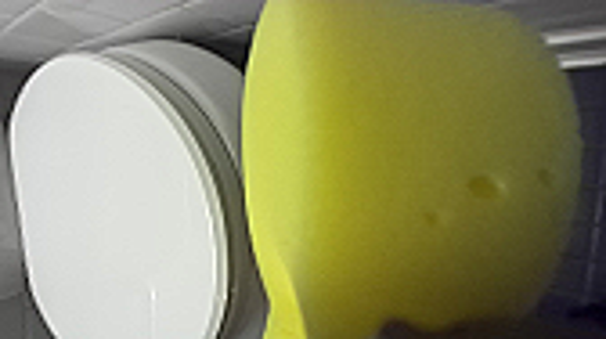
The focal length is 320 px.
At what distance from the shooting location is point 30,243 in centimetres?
44.5

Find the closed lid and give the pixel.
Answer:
(110,200)

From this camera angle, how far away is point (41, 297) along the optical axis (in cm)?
43.7

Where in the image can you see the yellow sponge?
(405, 171)
